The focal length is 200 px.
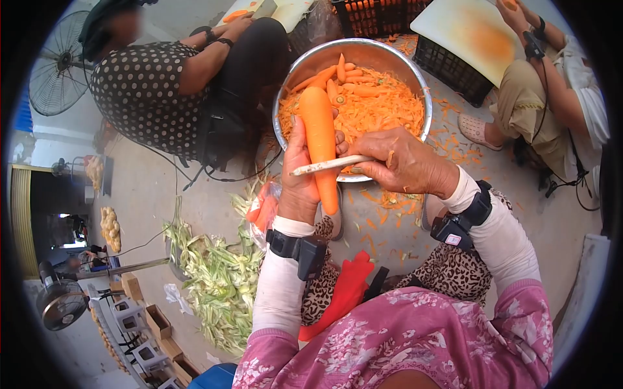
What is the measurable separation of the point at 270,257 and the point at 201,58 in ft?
1.689

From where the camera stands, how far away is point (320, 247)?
25.2 centimetres

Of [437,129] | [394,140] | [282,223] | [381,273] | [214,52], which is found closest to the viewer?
[394,140]

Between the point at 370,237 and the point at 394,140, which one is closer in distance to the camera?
the point at 394,140

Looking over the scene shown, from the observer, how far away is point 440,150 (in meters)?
0.630

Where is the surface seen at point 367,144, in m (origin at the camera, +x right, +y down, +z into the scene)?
(0.062, -0.052, 0.218)

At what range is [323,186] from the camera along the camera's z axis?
0.271 metres

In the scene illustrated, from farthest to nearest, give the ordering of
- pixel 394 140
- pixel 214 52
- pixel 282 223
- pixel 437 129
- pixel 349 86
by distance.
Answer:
pixel 349 86
pixel 437 129
pixel 214 52
pixel 282 223
pixel 394 140

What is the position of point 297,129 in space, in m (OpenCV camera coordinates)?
(-0.021, -0.080, 0.259)

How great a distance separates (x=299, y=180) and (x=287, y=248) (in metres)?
0.101

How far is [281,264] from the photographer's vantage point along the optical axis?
0.281m

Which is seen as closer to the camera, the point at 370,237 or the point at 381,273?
the point at 381,273

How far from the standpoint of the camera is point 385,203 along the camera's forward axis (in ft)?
2.257

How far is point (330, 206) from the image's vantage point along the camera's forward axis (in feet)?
0.905

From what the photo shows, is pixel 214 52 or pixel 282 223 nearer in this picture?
pixel 282 223

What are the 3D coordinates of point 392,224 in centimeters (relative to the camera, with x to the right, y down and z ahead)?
(29.2, 12.8, 68.3)

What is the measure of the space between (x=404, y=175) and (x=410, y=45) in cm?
85.6

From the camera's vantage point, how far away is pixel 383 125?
1.728 ft

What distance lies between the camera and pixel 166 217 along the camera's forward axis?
108.4 centimetres

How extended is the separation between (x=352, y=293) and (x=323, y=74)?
2.434 ft

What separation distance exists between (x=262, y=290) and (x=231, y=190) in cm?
68.8

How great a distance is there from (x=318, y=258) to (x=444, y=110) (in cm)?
75.5

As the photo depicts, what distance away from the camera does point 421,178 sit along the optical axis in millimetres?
203
